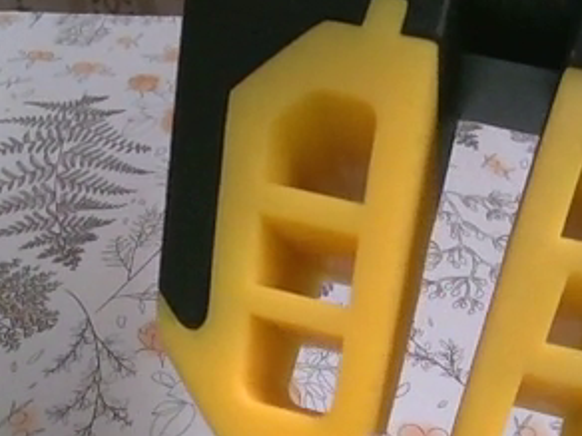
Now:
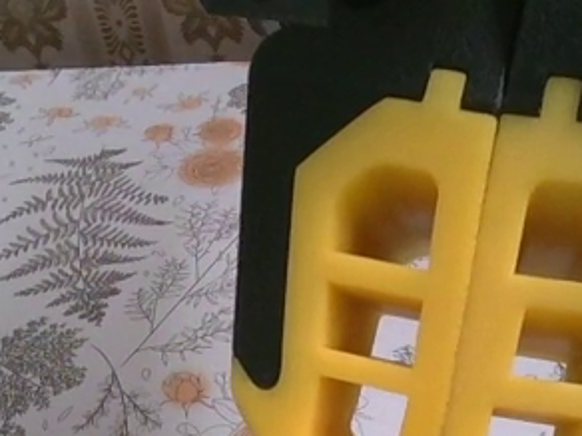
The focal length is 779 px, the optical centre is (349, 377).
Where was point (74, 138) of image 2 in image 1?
[55, 82]
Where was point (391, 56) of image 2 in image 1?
moved
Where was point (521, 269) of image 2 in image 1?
moved
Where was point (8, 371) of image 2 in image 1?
out of view
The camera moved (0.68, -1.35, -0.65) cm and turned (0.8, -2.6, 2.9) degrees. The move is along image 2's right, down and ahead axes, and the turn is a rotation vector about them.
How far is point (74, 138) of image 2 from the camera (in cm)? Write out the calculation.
Match in image 1: (55, 82)
Lens distortion: small
With the camera's turn undone = (55, 82) rotated by (-0.8, 2.6, -2.9) degrees = (82, 113)
Parallax in y = 113 - 138 = -25 px
Pixels from centre = 113 - 377 = -264 px
Depth = (focal length × move down - pixels from centre × move ahead) / parallax = (779 × (-1.35) - (-264) × (-0.65)) / (-25) = (-1051.65 - 171.6) / (-25) = -1223.25 / (-25) = 48.9 cm
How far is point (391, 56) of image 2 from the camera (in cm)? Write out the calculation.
Match in image 1: it moved, so can't triangulate
Depth ≈ 8.0 cm
